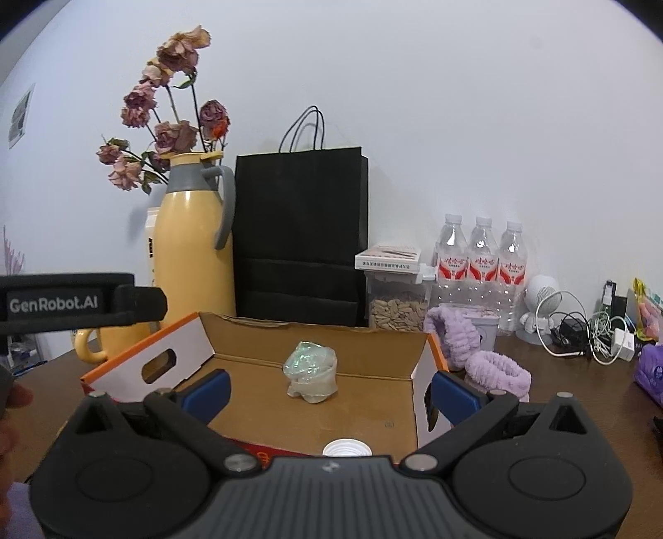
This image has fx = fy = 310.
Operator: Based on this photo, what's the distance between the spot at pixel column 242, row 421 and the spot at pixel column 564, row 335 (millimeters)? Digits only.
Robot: 604
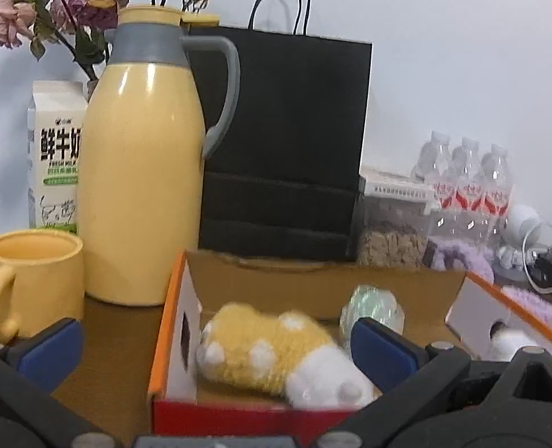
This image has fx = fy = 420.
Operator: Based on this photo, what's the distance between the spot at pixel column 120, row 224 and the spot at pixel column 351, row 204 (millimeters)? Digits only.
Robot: 311
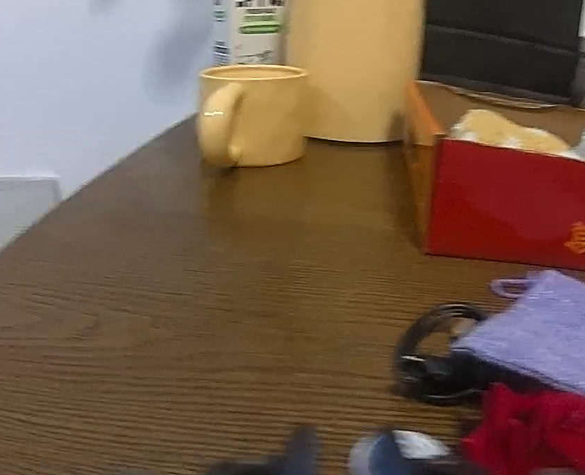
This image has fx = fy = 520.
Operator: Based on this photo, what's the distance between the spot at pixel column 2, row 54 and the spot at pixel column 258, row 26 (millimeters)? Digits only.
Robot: 571
